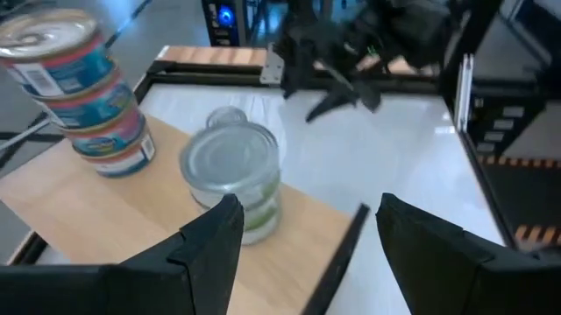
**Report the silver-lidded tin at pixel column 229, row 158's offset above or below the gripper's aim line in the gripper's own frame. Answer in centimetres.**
The TCP, moving up or down in gripper coordinates to center on the silver-lidded tin at pixel column 229, row 158, needs to go 2.4 cm down.

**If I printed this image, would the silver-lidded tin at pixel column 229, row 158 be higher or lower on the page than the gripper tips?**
The silver-lidded tin at pixel column 229, row 158 is higher in the image.

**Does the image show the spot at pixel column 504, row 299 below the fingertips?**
Yes.

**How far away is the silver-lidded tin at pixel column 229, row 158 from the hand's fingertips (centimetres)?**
The separation between the fingertips and the silver-lidded tin at pixel column 229, row 158 measures 14.1 cm.

